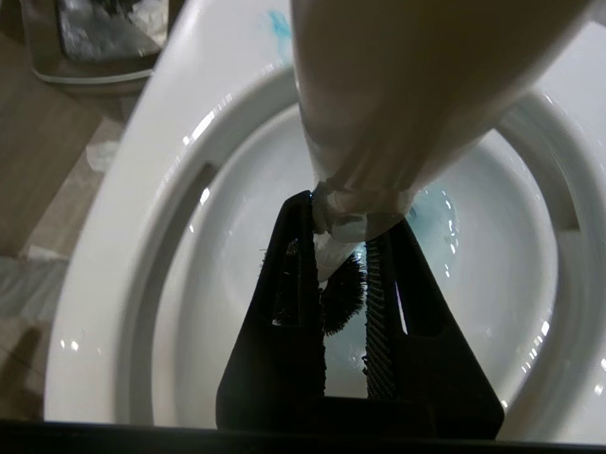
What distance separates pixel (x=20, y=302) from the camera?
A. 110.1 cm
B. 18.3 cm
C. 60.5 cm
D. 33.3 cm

C. 60.5 cm

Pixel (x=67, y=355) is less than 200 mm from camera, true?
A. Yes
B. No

B. No

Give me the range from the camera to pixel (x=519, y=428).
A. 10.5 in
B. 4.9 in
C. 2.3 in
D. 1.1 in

A. 10.5 in

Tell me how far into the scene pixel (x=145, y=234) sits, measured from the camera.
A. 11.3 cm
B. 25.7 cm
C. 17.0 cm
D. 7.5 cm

B. 25.7 cm

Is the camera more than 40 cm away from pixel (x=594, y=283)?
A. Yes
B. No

B. No

